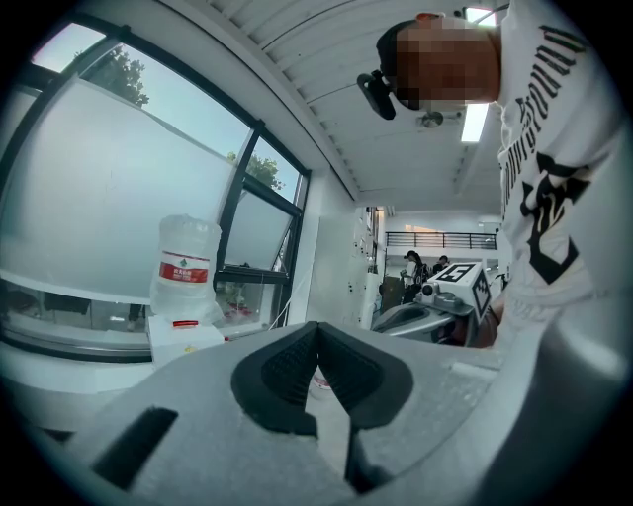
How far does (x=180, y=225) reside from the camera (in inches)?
18.11

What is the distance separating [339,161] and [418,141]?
1.12m

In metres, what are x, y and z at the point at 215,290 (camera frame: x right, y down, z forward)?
(-0.790, 0.316, 1.019)

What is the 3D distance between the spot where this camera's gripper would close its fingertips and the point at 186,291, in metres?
0.64

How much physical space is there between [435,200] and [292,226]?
2597mm

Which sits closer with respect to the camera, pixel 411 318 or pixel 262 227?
pixel 411 318

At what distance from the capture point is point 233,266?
1.18 metres

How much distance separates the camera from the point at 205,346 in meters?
0.47

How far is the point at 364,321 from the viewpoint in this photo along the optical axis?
6.763 ft

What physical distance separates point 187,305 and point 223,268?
0.66m

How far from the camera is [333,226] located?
1658mm

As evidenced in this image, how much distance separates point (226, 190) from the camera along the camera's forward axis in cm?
110.0

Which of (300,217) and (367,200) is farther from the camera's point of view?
(367,200)

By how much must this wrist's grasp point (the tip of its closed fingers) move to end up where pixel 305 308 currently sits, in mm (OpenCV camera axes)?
(-131, 610, 1494)

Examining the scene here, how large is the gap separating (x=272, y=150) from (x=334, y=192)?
3.416 ft

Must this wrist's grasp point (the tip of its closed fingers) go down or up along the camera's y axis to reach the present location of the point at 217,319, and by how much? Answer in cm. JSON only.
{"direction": "down", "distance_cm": 28.4}

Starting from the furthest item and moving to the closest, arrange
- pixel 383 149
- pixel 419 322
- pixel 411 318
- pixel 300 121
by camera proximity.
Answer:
pixel 383 149 → pixel 300 121 → pixel 411 318 → pixel 419 322

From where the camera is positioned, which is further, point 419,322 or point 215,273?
point 215,273

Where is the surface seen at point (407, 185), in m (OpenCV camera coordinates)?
(1.652, -1.165, 2.320)

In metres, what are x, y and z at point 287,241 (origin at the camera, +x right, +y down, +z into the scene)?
(-0.366, -0.105, 1.873)

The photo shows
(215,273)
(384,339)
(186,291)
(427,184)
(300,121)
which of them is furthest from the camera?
(427,184)

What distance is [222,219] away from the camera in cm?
104.0

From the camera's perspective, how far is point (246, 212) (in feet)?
4.47

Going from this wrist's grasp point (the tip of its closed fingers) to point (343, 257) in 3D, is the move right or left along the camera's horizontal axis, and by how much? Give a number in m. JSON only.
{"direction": "right", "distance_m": 0.276}

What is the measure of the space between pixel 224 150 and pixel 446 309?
1.62 m

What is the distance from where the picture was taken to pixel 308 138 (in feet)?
4.96

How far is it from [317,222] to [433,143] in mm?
1828
